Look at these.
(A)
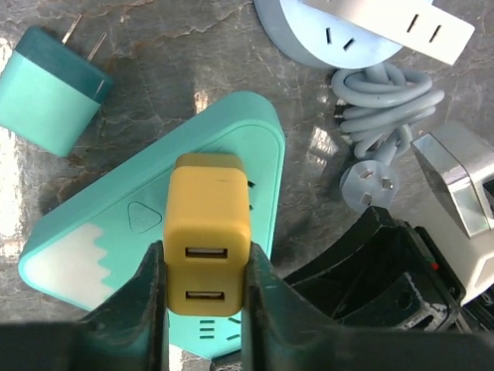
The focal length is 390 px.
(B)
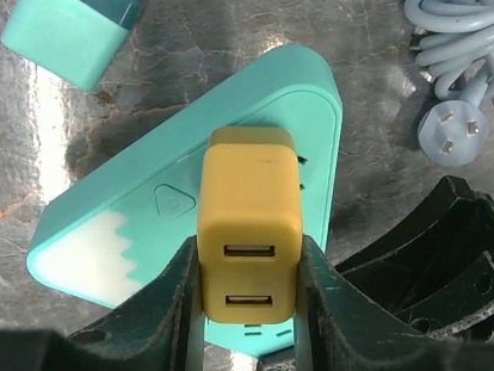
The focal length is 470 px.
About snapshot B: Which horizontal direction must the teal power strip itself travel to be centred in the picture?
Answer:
Right.
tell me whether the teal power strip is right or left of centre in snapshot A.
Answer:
Left.
